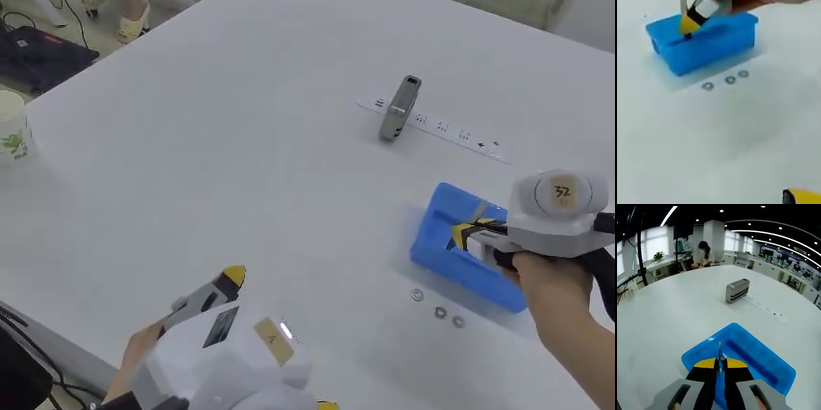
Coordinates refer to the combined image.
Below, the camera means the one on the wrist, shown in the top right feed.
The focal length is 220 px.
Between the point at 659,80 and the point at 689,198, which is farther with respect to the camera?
the point at 659,80

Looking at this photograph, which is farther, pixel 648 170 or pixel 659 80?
pixel 659 80

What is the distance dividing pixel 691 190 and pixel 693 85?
0.510 feet

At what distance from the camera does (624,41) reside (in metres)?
0.423

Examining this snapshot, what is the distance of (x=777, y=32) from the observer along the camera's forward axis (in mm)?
408

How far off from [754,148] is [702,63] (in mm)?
162

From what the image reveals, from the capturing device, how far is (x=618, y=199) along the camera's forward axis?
0.185m

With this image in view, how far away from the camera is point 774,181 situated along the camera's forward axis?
0.199 metres

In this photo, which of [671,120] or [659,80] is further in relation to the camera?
[659,80]

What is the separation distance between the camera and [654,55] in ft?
1.219

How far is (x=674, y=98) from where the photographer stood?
0.945 ft

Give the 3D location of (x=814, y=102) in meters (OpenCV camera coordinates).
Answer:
(0.128, 0.003, 0.270)

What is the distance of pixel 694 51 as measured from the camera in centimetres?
30.7

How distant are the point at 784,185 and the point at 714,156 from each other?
80 millimetres

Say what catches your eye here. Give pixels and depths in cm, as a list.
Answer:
- washers (729, 79): 31.1 cm
- container (702, 44): 30.6 cm

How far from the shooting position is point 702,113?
266 millimetres

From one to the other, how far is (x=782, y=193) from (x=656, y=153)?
13.9 centimetres

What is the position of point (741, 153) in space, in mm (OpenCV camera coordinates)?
(25, 54, 224)
